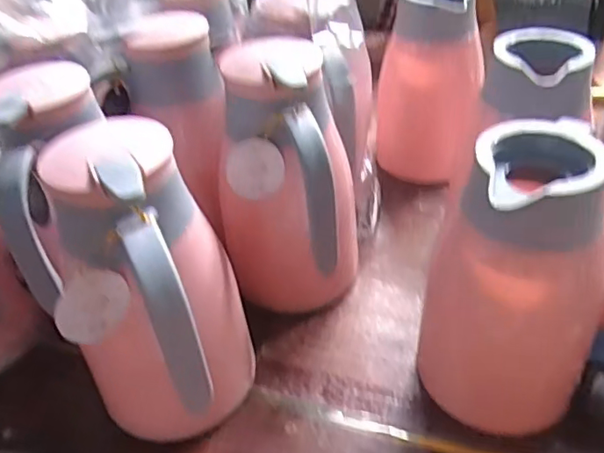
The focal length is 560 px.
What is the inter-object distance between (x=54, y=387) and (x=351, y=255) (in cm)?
31.7

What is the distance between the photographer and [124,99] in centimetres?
58.4

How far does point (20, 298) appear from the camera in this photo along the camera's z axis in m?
0.510

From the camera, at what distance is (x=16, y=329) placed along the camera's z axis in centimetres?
51.9

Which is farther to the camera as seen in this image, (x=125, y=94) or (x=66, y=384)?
(x=125, y=94)

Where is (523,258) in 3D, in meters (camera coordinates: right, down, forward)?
(0.155, 0.022, 0.394)

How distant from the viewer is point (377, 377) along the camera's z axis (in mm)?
515

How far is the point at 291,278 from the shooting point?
56.1cm

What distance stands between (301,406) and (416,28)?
460 mm

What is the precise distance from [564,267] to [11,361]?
49.1 cm

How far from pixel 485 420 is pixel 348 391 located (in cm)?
11.9

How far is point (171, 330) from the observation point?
36.0 cm

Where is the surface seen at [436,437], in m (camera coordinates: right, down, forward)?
(0.112, 0.175, 0.467)

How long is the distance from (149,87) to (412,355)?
1.210 ft

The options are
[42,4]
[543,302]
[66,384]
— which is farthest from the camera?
[42,4]

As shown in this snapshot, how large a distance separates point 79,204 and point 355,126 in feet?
1.052

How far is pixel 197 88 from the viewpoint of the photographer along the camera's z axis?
0.565 m

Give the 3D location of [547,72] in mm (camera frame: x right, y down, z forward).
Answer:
(201, -126, 461)

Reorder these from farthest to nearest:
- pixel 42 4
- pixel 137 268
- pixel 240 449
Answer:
pixel 42 4 → pixel 240 449 → pixel 137 268

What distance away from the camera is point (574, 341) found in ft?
1.405

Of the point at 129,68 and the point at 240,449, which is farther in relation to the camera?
the point at 129,68

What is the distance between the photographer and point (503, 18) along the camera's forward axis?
236.0 cm

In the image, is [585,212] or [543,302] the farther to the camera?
[543,302]
